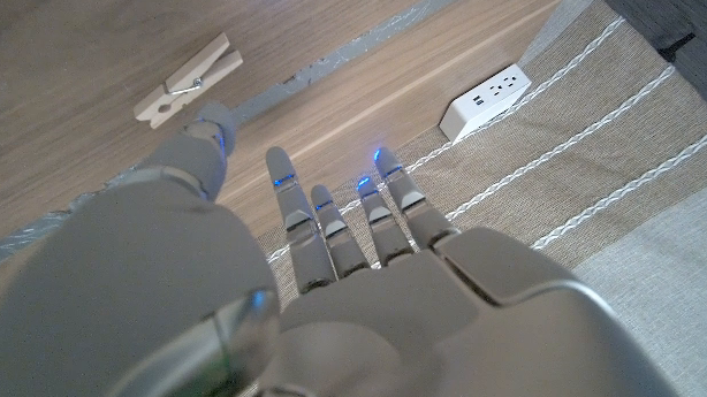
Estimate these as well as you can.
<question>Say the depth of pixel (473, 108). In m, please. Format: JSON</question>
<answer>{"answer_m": 0.457}</answer>
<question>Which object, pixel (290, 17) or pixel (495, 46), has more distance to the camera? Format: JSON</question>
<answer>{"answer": "pixel (495, 46)"}</answer>
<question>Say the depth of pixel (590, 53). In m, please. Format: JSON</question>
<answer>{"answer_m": 0.516}</answer>
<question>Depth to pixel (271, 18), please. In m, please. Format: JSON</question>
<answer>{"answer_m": 0.172}</answer>
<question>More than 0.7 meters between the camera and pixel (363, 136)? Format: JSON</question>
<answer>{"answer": false}</answer>
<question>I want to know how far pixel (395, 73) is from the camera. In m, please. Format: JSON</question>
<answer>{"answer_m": 0.304}</answer>
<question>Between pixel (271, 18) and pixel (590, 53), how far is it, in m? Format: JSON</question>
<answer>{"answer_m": 0.641}</answer>
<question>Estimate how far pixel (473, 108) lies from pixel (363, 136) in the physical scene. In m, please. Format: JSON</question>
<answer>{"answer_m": 0.218}</answer>
